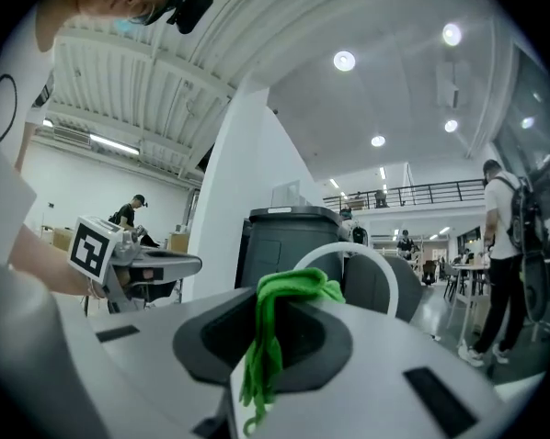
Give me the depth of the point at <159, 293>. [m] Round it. 0.17m
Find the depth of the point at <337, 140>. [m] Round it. 4.47m
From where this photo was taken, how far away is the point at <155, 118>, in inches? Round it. 61in
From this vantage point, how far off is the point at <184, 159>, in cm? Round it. 254cm
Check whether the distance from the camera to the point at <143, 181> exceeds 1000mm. Yes
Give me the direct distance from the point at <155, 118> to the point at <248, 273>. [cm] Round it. 286cm
